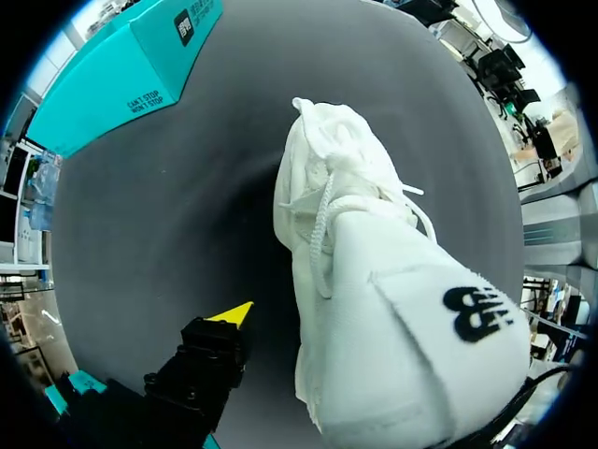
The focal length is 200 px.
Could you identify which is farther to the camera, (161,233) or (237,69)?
(237,69)

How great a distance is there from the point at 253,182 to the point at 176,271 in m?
0.112

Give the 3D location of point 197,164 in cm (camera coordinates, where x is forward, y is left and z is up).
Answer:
(17.0, 9.8, 6.4)

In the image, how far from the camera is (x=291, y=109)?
0.185m

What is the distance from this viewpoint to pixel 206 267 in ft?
0.530

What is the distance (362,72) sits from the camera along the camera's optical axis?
0.202 m

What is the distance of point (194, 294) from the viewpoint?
0.519 ft

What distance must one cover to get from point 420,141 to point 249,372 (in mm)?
326

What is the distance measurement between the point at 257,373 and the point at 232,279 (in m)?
0.101

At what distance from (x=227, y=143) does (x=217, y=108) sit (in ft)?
0.180

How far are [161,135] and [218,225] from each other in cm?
13.7

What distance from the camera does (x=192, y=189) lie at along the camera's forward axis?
0.167 metres

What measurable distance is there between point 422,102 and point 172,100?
34.7 cm

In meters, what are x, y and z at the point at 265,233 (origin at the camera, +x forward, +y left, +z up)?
(0.169, 0.027, -0.004)

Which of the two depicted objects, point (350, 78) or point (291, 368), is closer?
point (291, 368)

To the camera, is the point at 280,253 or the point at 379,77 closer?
the point at 280,253

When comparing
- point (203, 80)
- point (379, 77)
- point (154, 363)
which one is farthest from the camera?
point (379, 77)

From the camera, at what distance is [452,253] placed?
0.185 meters

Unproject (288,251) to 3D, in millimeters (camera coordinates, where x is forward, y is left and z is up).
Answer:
(169, 8, -19)

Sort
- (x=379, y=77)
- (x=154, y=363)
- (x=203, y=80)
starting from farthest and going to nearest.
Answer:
1. (x=379, y=77)
2. (x=203, y=80)
3. (x=154, y=363)

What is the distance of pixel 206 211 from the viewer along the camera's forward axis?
0.545 feet

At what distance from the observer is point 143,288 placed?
0.152 metres

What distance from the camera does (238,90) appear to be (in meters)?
0.183
